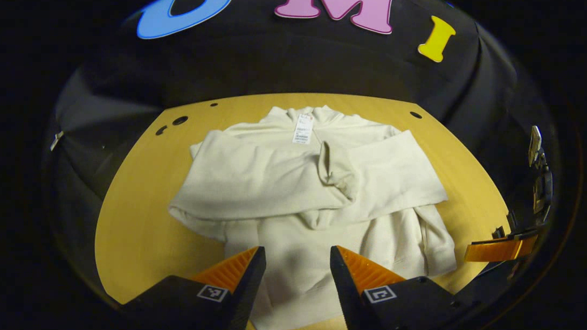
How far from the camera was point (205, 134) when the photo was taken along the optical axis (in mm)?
399

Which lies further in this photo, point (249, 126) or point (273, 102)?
point (273, 102)

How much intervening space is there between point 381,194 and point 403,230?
75 mm

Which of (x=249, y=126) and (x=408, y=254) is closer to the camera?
(x=408, y=254)

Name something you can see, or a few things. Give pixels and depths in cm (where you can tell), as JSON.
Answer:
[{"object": "wooden table", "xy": [132, 212]}, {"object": "garment", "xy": [310, 191], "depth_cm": 23.6}]

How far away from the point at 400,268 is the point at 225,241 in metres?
0.25

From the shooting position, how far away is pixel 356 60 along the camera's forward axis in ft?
1.45

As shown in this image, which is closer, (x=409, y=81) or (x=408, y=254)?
(x=408, y=254)

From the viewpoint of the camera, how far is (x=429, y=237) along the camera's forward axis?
180mm

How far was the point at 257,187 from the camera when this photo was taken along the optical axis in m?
0.26

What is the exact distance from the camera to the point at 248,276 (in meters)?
0.08

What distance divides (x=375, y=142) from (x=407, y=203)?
0.17 m

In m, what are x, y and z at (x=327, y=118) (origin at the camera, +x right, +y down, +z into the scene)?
(0.089, -0.142, 0.436)

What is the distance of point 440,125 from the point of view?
517 millimetres

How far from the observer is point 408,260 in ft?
0.54

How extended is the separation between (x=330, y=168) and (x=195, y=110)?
0.52m

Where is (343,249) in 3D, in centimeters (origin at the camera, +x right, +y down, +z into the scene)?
(4.0, 7.7, 12.0)

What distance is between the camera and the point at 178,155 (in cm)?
34.0
